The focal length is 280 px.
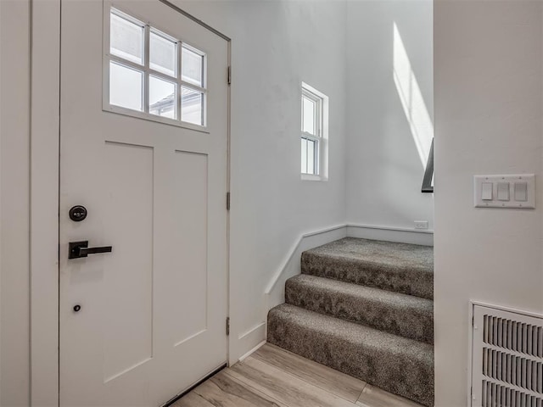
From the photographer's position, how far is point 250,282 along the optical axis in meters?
2.01

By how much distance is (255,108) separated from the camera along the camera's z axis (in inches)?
79.5

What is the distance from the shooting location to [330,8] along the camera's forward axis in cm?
308

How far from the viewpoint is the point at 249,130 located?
77.5 inches

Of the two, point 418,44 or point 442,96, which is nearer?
point 442,96

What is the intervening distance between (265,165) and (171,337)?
51.4 inches

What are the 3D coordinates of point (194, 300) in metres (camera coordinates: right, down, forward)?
(-0.46, 0.58, 1.63)

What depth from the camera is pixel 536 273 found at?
112cm

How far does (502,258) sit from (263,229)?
1.41 m

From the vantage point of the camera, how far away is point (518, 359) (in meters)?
1.15

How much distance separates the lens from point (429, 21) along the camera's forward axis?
118 inches

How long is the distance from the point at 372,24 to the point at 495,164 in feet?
9.65

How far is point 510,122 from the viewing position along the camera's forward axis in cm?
116

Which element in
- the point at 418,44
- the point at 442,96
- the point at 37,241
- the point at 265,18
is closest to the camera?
the point at 37,241

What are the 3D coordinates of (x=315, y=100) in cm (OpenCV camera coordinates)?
(48, -114, 304)

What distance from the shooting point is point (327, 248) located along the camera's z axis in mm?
2777

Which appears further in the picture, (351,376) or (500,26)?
(351,376)

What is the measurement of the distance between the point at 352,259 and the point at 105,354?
1798mm

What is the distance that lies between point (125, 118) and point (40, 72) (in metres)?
0.33

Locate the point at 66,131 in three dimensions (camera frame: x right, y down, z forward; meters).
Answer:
(-0.82, -0.29, 1.10)

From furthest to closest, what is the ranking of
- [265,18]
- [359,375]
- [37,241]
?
1. [265,18]
2. [359,375]
3. [37,241]

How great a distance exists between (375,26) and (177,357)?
12.8 feet
